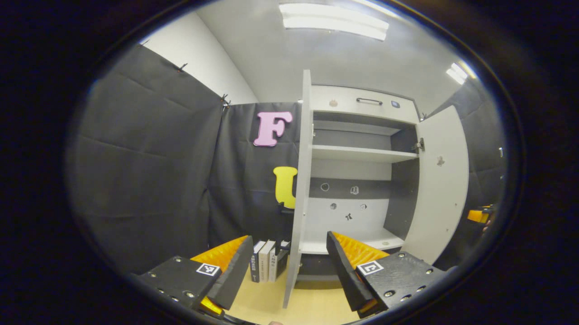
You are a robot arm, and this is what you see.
The estimated depth of pixel 345,175 from the camera is 650 mm.
Pixel 237,174 sits 880 mm from the camera.
The estimated depth of pixel 347,193 from the camera is 641 mm.
Measured point to point, pixel 291,130 and pixel 329,226 are 662 mm apart.
The vector from pixel 254,130 to pixel 347,193 has a length of 700 mm.
Pixel 254,130 has a depth from the camera of 900 mm.
Pixel 329,226 has a depth from the camera of 634 mm.
